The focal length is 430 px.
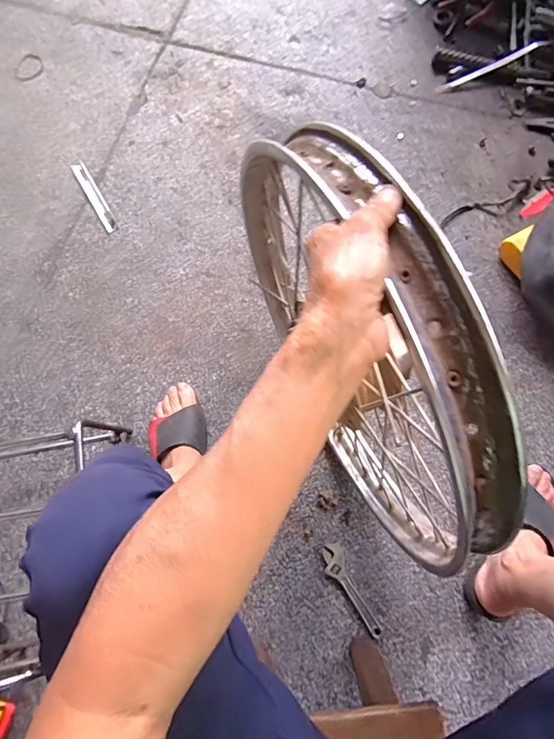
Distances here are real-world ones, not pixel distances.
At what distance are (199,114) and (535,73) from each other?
2.309 feet

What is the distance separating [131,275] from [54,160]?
0.31 meters

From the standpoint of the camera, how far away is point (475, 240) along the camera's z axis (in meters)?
0.81

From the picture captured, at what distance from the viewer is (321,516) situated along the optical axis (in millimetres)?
670

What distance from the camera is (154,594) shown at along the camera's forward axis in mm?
193

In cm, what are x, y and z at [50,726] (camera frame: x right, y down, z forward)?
(-9.3, 14.6, 17.5)

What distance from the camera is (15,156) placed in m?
0.85

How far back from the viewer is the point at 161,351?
737 millimetres

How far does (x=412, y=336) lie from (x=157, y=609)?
0.640 feet

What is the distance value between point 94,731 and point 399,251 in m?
0.29

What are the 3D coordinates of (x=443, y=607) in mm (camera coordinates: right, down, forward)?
(251, 358, 643)

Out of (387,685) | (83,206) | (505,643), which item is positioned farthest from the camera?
(83,206)

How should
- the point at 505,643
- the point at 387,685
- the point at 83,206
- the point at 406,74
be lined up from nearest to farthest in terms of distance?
the point at 387,685 → the point at 505,643 → the point at 83,206 → the point at 406,74

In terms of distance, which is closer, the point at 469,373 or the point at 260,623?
the point at 469,373

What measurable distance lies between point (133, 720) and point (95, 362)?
2.048 feet

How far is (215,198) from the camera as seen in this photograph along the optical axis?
2.710 feet

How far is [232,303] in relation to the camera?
764mm

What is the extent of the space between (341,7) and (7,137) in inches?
30.74

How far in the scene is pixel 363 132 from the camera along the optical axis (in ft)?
2.87

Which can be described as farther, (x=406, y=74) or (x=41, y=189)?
(x=406, y=74)

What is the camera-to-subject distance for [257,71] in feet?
3.01

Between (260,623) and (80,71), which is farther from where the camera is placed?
(80,71)

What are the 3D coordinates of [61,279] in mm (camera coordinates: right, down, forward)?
(-390, -164, 775)
